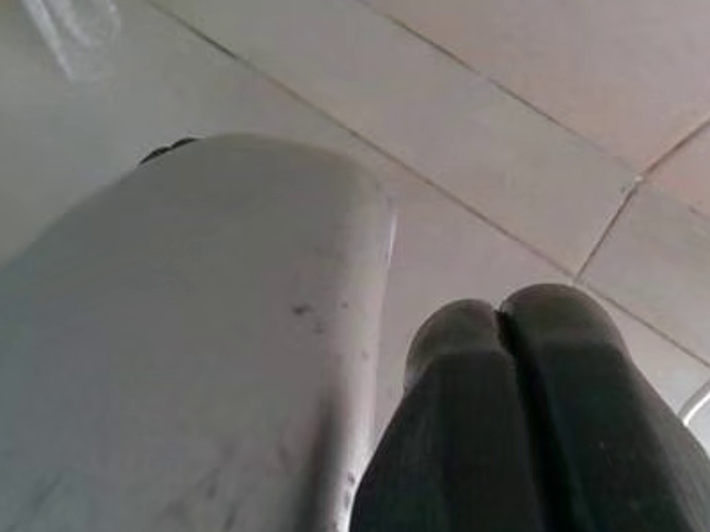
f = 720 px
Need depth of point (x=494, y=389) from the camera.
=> Roughly 2.6 in.
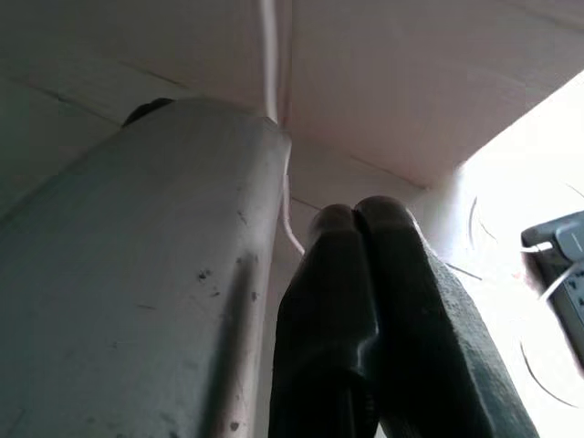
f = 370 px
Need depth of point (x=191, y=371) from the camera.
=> Roughly 2.8 in.
